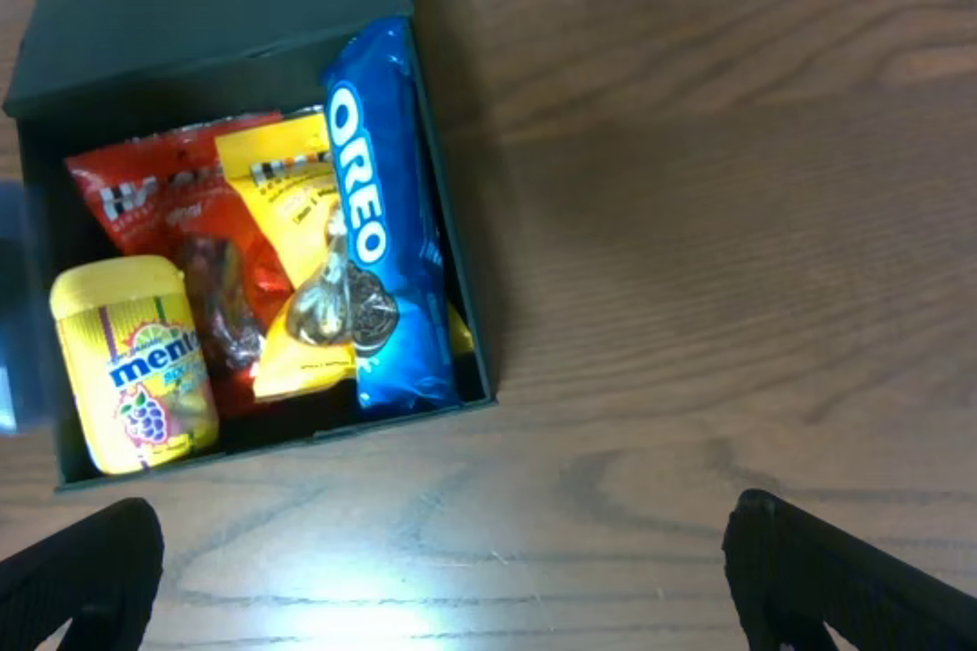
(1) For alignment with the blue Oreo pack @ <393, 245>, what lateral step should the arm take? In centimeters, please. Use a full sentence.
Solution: The arm's lateral step to align the jaws with the blue Oreo pack @ <393, 245> is 2 cm to the left.
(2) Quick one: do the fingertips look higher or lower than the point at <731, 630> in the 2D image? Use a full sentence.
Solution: The fingertips are higher in the 2D image.
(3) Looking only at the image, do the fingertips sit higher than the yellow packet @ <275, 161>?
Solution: No.
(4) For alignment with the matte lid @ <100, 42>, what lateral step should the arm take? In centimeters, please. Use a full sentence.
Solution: The arm's lateral step to align the jaws with the matte lid @ <100, 42> is 16 cm to the left.
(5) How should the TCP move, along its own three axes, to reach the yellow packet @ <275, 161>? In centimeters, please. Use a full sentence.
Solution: The fingertips will meet the yellow packet @ <275, 161> after a gripper-frame move of 8 cm to the left, 2 cm up and 24 cm forward.
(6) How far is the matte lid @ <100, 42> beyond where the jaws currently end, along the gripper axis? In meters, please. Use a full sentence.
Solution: The forward offset of the matte lid @ <100, 42> from the gripper's fingertips along the gripper's axis is 0.24 m.
